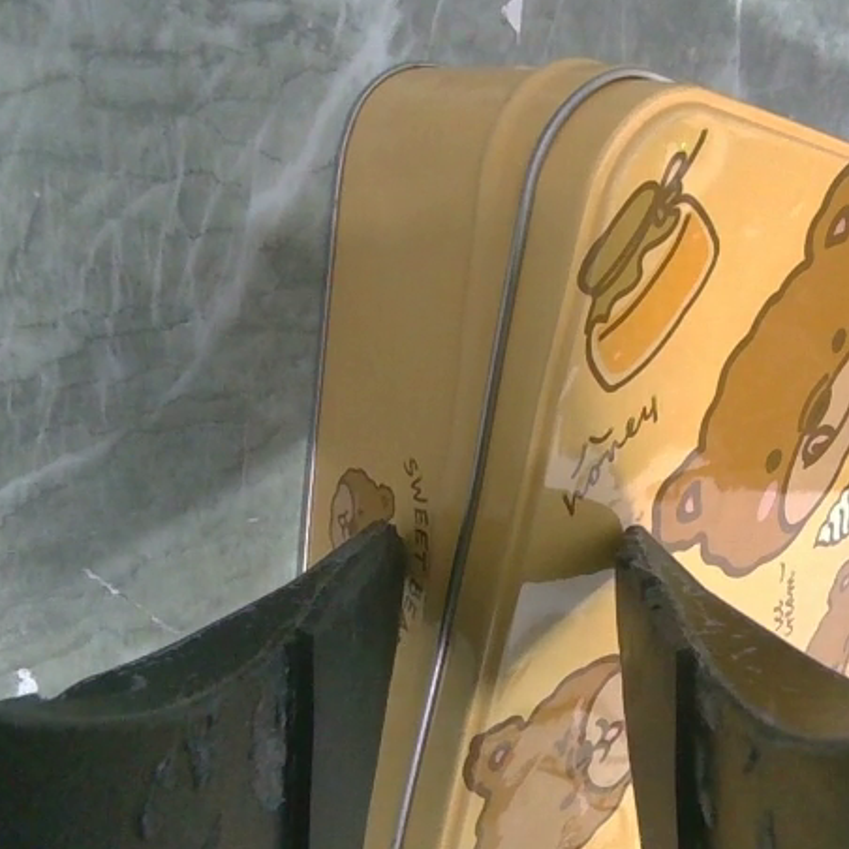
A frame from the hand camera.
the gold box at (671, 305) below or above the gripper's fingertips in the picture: above
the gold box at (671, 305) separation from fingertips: 52 millimetres
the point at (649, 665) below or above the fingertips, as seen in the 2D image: below
